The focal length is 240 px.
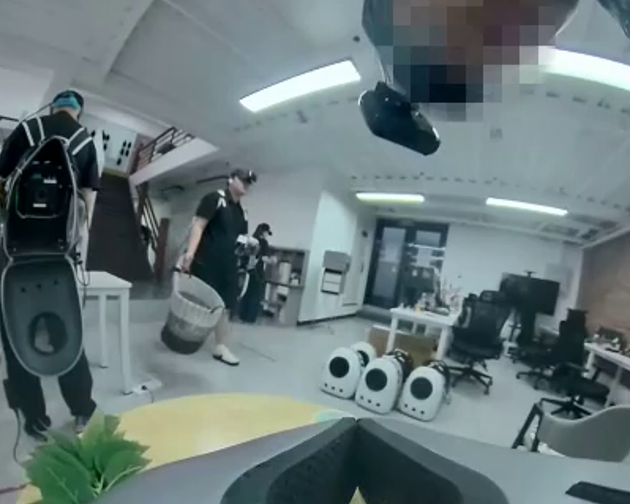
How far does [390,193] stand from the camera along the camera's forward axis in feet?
12.76

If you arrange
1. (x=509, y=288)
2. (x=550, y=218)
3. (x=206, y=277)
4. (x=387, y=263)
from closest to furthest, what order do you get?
(x=206, y=277) → (x=550, y=218) → (x=509, y=288) → (x=387, y=263)

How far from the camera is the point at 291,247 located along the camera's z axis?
414.1 cm

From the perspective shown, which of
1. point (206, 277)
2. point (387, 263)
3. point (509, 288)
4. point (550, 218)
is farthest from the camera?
point (387, 263)

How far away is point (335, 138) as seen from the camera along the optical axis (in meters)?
3.28

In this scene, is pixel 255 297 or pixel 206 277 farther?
pixel 255 297

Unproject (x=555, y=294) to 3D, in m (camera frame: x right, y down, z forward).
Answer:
(4.555, 0.607, 3.167)

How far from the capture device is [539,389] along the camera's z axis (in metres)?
1.87

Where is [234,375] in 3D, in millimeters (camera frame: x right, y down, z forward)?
(-728, 1033, 1862)

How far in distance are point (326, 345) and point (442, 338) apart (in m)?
1.66

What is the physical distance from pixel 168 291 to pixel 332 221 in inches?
119.48

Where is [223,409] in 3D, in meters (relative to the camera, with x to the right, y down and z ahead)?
(-0.192, 0.301, 0.398)

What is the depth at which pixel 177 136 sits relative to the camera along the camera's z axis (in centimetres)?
550.8

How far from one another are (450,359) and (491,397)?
3.558 ft

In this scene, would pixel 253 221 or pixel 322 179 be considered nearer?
pixel 322 179

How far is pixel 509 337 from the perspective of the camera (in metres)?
3.57

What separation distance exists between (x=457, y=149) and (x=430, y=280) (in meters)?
1.82

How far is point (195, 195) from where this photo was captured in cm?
579.1

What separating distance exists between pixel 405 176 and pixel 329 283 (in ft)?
7.53

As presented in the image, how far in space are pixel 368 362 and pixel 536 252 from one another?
175.82 inches

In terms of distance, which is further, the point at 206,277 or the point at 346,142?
the point at 346,142

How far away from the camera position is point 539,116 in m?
1.59

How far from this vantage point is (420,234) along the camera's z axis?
5.00 metres
